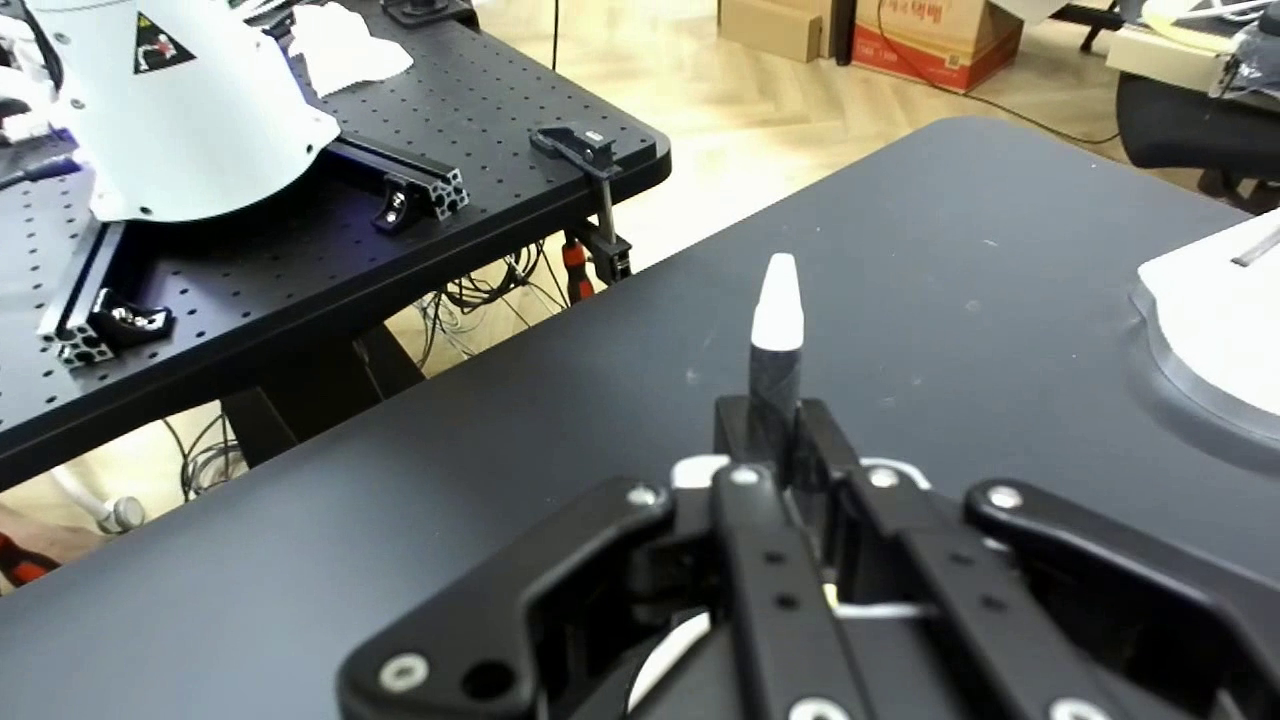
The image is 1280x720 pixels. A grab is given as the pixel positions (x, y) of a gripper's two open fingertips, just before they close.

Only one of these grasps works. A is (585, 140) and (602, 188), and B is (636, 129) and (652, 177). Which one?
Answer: A

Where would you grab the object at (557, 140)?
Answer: [[569, 182], [636, 157]]

